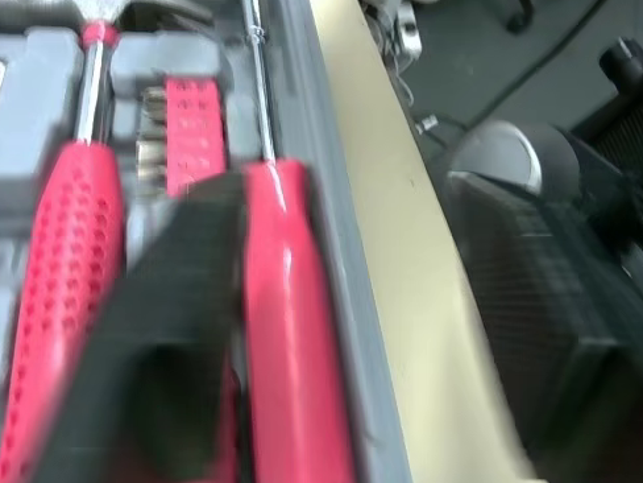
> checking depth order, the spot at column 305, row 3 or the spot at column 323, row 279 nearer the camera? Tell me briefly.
The spot at column 323, row 279 is the nearer one.
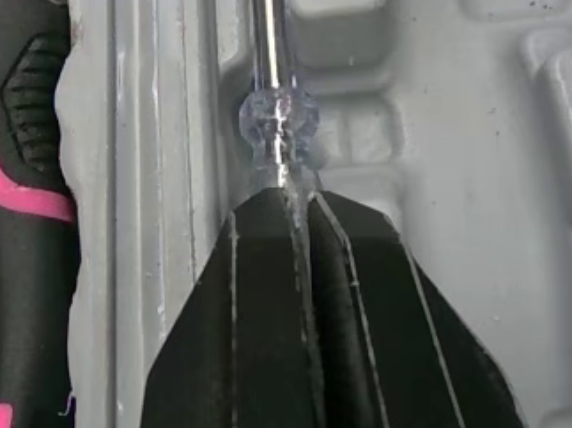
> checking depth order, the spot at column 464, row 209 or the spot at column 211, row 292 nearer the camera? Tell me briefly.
The spot at column 211, row 292 is the nearer one.
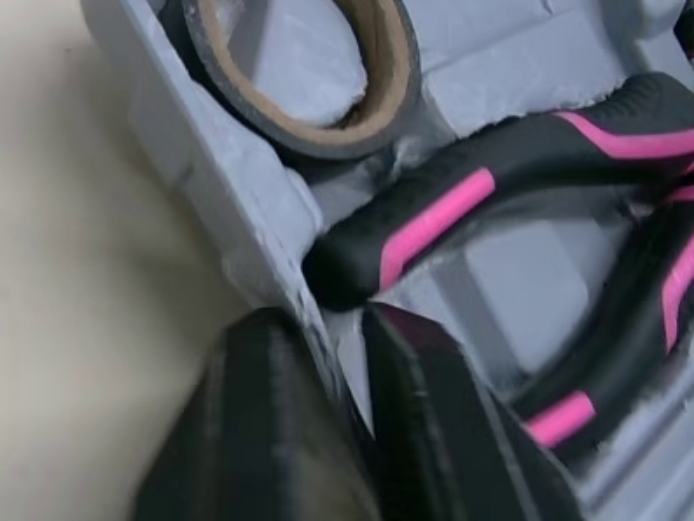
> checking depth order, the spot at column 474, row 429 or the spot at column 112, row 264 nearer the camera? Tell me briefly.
The spot at column 474, row 429 is the nearer one.
